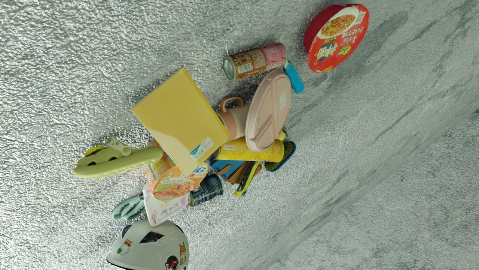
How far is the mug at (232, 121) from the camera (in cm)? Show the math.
Opposite edges: (232, 96), (232, 140)
True span across the view ≈ 11.6 cm
Span in pixels = 140 − 96 = 44 px
Focal length ≈ 340 px
Depth = focal length × true span ÷ span in pixels = 340 × 11.6 ÷ 44 = 89.6 cm
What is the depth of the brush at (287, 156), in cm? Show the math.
Opposite edges: (293, 142), (267, 170)
True span across the view ≈ 14.2 cm
Span in pixels = √((293 − 267)² + (170 − 142)²) = 38 px
Depth = focal length × true span ÷ span in pixels = 340 × 14.2 ÷ 38 = 127.1 cm
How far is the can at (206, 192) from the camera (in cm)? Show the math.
Opposite edges: (190, 195), (221, 182)
True span across the view ≈ 10.9 cm
Span in pixels = √((221 − 190)² + (195 − 182)²) = 34 px
Depth = focal length × true span ÷ span in pixels = 340 × 10.9 ÷ 34 = 109.0 cm
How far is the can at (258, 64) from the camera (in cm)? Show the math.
Opposite edges: (223, 70), (286, 52)
True span across the view ≈ 15.0 cm
Span in pixels = √((286 − 223)² + (70 − 52)²) = 66 px
Depth = focal length × true span ÷ span in pixels = 340 × 15.0 ÷ 66 = 77.3 cm
